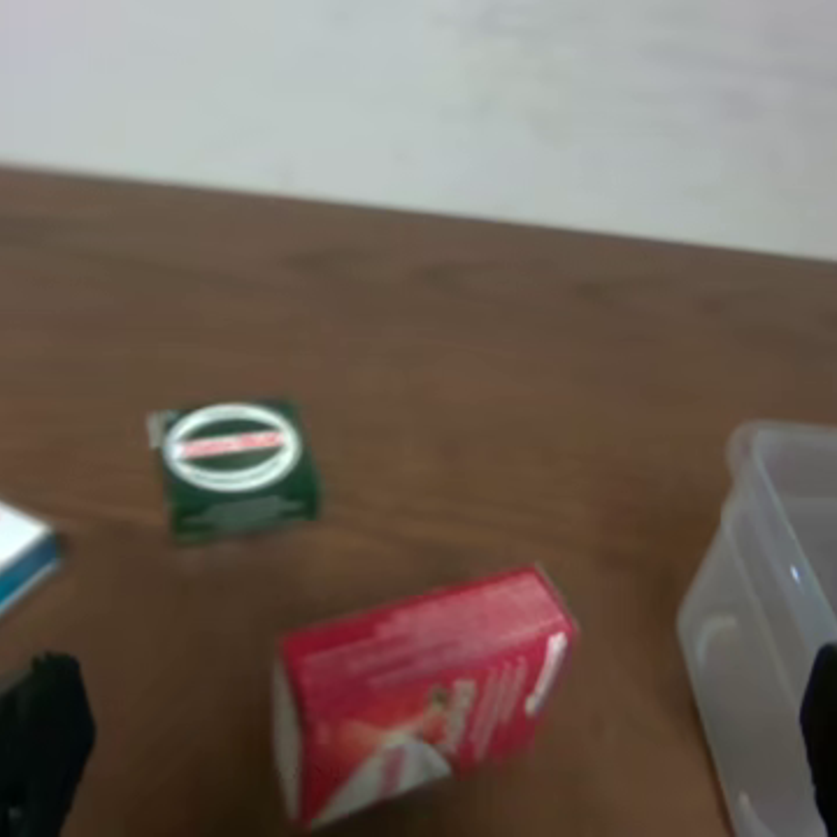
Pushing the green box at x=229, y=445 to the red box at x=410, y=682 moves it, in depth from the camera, closer
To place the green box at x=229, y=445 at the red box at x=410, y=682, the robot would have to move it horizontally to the right in the image.
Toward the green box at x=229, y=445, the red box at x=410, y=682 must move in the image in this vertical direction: up.
